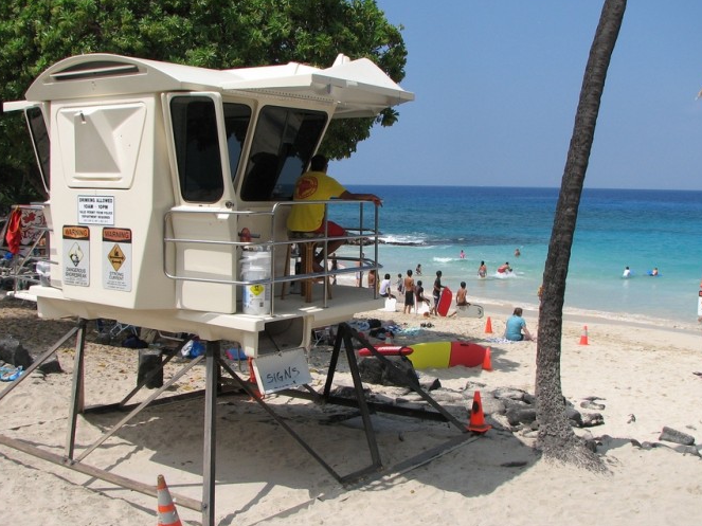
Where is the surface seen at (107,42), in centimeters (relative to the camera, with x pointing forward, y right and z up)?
(1411, -455, 412)

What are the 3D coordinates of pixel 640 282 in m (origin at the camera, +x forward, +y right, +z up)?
(43.55, 16.77, -1.10)

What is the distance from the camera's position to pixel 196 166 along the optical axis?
25.7 feet

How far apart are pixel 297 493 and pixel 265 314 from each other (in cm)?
224

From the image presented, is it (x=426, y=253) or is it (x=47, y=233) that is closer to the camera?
(x=47, y=233)

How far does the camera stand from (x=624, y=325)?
27.6 meters

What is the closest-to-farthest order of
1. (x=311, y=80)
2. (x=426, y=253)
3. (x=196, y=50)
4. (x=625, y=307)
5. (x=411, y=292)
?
1. (x=311, y=80)
2. (x=196, y=50)
3. (x=411, y=292)
4. (x=625, y=307)
5. (x=426, y=253)

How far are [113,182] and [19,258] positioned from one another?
311 cm

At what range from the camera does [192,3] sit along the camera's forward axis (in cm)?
1436

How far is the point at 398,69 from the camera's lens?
16.9 metres

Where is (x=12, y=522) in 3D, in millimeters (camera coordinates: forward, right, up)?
(7608, -3394, -2599)

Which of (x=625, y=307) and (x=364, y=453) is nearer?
(x=364, y=453)

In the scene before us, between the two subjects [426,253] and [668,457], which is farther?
[426,253]

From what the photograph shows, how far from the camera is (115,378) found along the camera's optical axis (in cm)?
1337

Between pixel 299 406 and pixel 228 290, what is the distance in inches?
188

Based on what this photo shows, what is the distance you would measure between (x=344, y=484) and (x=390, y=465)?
92cm

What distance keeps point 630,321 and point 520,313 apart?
10.1m

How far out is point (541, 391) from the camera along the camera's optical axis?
9.75m

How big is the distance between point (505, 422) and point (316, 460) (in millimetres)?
3167

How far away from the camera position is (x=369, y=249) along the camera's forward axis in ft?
204

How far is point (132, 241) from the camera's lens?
26.0 feet

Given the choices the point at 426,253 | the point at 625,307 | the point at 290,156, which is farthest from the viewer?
the point at 426,253

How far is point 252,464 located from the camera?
31.2 feet
